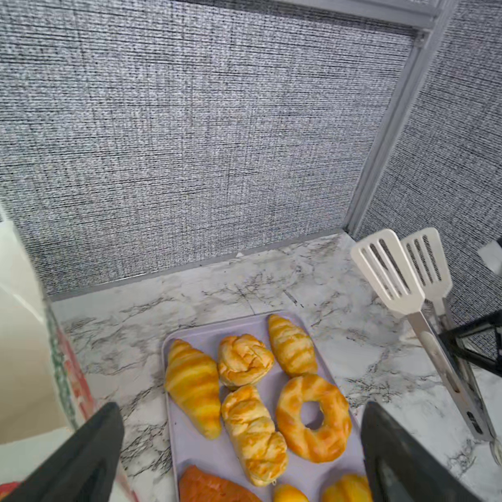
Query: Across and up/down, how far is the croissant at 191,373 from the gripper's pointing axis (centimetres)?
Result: 6.5cm left, then 23.3cm down
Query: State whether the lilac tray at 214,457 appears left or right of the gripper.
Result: left
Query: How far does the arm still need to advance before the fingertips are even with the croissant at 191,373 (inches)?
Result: 9.1in
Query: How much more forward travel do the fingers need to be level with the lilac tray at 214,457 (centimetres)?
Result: 16.4cm
